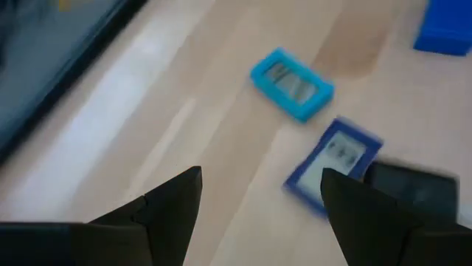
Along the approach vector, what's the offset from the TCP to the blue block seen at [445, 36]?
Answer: Roughly 9.4cm.
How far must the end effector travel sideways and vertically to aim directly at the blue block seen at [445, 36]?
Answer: 14.3cm right; 6.4cm up.
